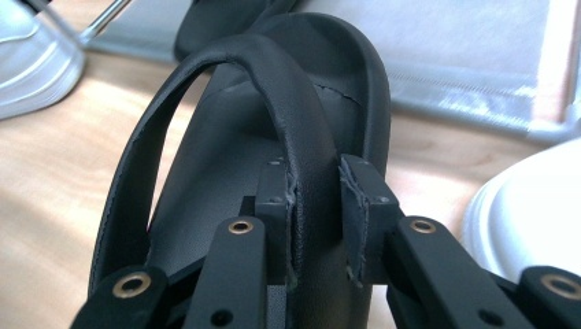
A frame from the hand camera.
[request] what is distance of the point at 36,193 to the camera
Measure in inches. Leave out the unit.
[reply] 10.0
[request] Is it the point at 203,224 or the point at 47,220 that's closer to the camera?
[reply] point at 203,224
[request] How far is the point at 295,173 to the point at 203,224? Measure in inches. Leave out the unit.
[reply] 2.9
[request] Compute the depth of the point at 119,122 in camera coordinates. Measure in inches. Leave out the unit.
[reply] 10.7
[request] Depth of the point at 524,58 from the viewer? Measure in inches. Leave out the unit.
[reply] 8.0
[request] distance camera the point at 295,173
Measure in inches. Leave out the unit.
[reply] 3.4
